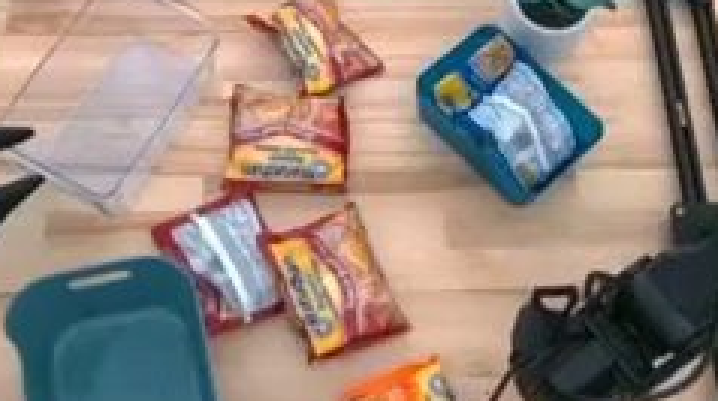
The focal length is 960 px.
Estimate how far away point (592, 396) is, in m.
0.760
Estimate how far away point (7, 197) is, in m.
0.795
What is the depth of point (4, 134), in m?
0.819
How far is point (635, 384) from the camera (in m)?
0.749
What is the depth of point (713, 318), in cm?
70.8
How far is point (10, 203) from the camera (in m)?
0.805
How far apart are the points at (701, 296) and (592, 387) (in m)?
0.114
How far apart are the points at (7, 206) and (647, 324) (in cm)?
52.2
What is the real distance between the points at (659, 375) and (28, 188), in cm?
52.4
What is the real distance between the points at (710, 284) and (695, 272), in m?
0.013
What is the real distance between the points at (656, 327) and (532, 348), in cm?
16.0
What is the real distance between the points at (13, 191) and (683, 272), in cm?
53.3
